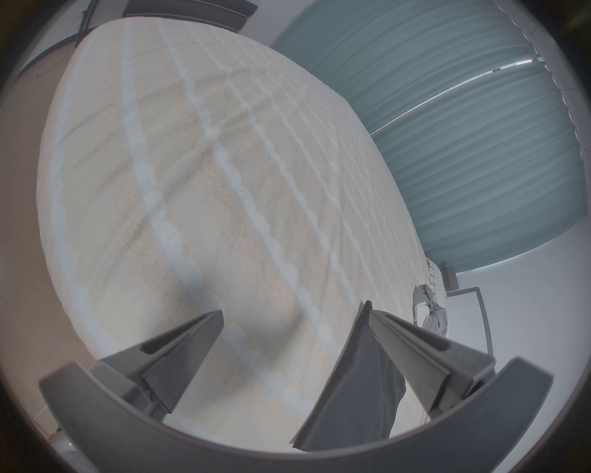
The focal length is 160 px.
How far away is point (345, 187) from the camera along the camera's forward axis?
0.308 m

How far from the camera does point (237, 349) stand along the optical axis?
3.91 inches

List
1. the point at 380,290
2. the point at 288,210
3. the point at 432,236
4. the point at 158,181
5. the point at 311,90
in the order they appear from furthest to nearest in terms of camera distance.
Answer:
the point at 432,236 > the point at 311,90 > the point at 380,290 > the point at 288,210 > the point at 158,181

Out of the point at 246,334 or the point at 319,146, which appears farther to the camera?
the point at 319,146

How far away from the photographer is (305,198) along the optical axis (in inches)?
8.32

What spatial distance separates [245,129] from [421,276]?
100.4 cm

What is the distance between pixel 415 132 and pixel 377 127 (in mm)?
336

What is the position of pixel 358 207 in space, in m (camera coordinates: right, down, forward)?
(0.134, -0.063, 0.323)

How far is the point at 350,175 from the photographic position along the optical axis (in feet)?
1.158

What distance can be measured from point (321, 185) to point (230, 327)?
0.737ft

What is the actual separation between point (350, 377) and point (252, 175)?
26.7 centimetres

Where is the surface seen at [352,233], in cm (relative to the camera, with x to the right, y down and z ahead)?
(10.1, -0.6, 27.0)

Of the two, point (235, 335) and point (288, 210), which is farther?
point (288, 210)

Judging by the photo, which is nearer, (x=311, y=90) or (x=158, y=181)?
(x=158, y=181)

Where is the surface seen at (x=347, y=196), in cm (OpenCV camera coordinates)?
(10.4, -8.0, 30.2)

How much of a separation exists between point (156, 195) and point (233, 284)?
0.293 ft

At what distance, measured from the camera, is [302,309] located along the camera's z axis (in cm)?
15.2

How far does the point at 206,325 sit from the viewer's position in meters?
0.071

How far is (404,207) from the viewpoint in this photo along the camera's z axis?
36.08 inches

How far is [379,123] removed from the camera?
3.713 ft

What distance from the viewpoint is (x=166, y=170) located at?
0.100 meters

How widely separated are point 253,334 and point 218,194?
0.120m

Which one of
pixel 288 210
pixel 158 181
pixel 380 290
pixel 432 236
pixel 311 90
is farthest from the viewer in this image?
pixel 432 236
